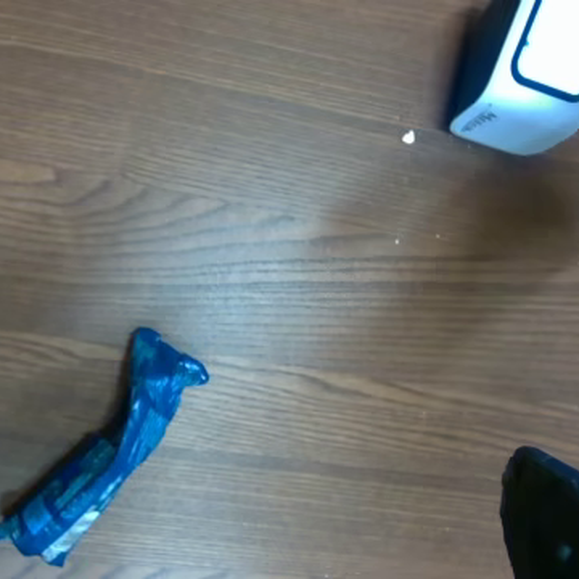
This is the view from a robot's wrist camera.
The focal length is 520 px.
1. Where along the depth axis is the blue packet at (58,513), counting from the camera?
34.0 cm
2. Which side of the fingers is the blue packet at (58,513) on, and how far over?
10.6 cm to the left
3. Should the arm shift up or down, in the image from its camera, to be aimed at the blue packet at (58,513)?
down
